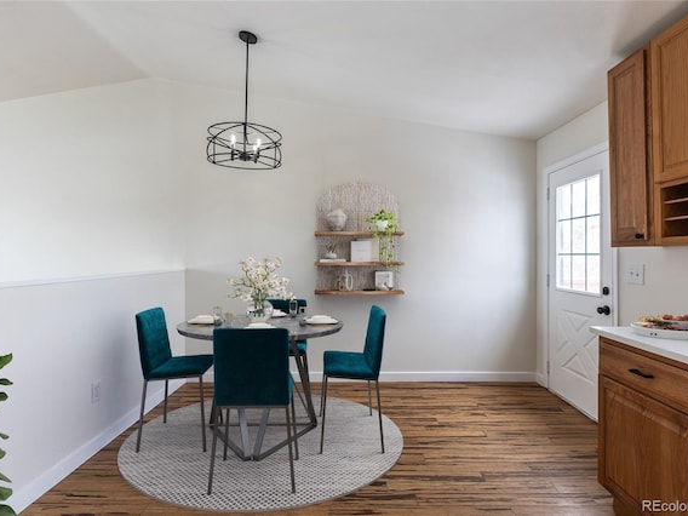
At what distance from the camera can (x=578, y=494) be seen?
7.75 ft

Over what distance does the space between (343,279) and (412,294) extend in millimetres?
719

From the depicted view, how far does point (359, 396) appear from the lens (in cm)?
394

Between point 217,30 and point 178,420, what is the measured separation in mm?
2914

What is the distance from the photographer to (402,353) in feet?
14.3

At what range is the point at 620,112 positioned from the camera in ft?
8.18

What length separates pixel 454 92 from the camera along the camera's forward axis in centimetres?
347

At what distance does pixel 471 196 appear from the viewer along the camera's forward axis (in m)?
4.36

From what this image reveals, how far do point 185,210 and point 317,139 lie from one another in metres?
1.52

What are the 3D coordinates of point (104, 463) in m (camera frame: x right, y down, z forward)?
(-1.48, 1.27, 2.64)

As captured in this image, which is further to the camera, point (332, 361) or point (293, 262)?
point (293, 262)

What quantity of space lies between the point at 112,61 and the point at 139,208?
1.34 metres

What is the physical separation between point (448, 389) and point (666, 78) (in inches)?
117

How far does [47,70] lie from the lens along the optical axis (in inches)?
142

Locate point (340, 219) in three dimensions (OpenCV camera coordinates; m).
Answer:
(-0.03, -0.37, 4.16)

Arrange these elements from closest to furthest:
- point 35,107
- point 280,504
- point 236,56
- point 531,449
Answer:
point 280,504, point 531,449, point 236,56, point 35,107

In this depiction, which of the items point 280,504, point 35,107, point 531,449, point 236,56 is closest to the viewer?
point 280,504

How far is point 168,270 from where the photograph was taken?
407 cm

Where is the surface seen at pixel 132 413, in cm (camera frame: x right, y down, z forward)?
(-164, 120, 330)

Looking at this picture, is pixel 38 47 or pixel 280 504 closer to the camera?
pixel 280 504

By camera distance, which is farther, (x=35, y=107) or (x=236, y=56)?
(x=35, y=107)

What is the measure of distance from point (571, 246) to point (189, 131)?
376 cm

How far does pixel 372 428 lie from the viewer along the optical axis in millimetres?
3176
